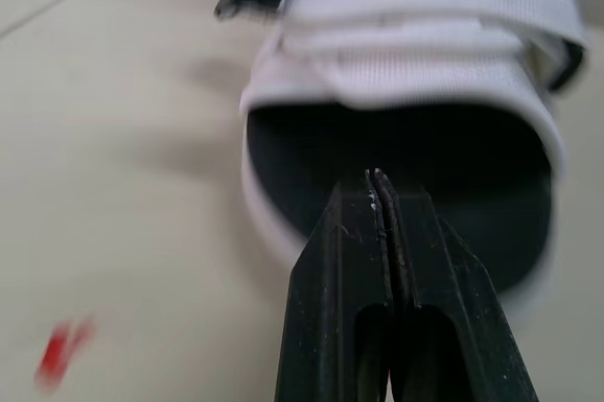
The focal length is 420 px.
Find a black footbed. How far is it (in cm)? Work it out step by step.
Position in the image: (507, 213)
Edge pixels: (247, 130), (549, 215)
Span in pixels = √((549 − 247)² + (215 − 130)²) = 314 px
Physical span ≈ 8.6 cm
Depth = focal length × physical span / span in pixels = 420 × 8.6 / 314 = 11.5 cm
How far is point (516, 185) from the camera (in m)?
0.109
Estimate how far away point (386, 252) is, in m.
0.066
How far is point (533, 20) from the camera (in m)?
0.105
